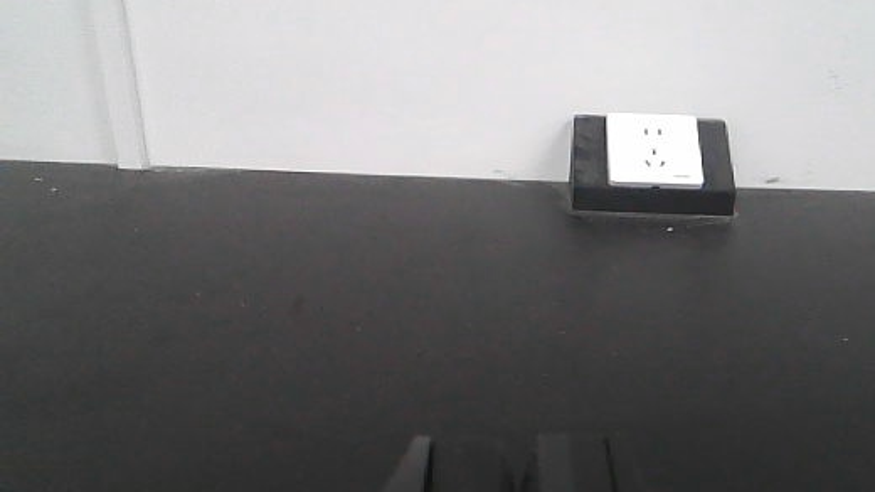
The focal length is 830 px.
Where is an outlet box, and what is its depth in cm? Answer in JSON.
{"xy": [652, 150], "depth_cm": 76.4}
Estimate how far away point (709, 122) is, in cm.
79.6
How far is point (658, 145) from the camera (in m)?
0.77
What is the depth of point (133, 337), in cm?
51.4
